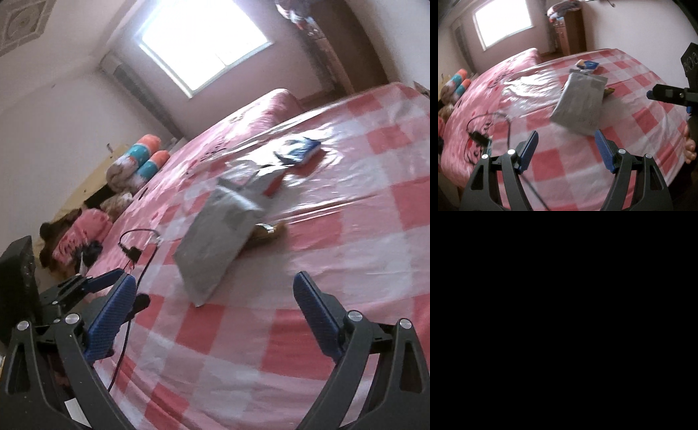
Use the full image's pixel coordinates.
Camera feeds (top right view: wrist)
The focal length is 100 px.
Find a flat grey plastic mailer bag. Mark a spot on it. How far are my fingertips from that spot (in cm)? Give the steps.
Where the fingertips would meet: pixel (566, 131), depth ≈ 13.1 cm
Flat grey plastic mailer bag: pixel (581, 104), depth ≈ 19.3 cm
Ahead = object depth - fingertip depth = 19.3 - 13.1 = 6.2 cm
Right of the fingertips ≈ 2.9 cm
Down from the fingertips ≈ -3.8 cm
Straight-line distance = sqrt(ahead^2 + right^2 + down^2) = sqrt(6.2^2 + 2.9^2 + (-3.8)^2) = 7.8 cm
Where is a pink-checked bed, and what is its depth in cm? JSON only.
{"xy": [640, 113], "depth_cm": 18.2}
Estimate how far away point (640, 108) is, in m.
0.19
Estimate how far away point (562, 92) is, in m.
0.21
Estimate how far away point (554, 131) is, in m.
0.19
